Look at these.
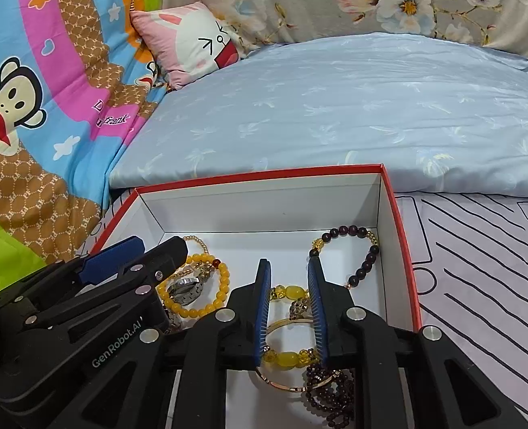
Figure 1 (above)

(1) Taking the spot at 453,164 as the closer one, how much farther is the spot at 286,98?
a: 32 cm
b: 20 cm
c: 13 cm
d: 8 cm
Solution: b: 20 cm
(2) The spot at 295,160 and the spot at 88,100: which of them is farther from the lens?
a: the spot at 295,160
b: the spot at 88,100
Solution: b: the spot at 88,100
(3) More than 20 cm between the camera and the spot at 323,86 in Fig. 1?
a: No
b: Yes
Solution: b: Yes
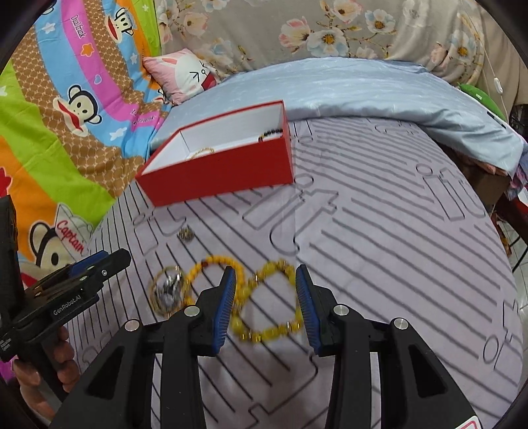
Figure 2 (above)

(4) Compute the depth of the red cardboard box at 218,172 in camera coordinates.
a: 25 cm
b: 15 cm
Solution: a: 25 cm
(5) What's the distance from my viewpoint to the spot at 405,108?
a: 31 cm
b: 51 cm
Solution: a: 31 cm
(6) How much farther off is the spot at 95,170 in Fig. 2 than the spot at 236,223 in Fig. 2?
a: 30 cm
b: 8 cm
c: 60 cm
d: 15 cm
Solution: d: 15 cm
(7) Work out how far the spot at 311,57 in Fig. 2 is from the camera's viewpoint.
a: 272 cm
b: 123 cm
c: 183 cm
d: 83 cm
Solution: d: 83 cm
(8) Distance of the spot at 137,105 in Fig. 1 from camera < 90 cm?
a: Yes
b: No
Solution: a: Yes
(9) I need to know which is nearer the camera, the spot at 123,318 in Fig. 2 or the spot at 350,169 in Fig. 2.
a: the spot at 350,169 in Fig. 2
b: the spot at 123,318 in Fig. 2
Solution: b: the spot at 123,318 in Fig. 2
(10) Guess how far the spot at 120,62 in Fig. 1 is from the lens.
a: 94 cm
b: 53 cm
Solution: b: 53 cm
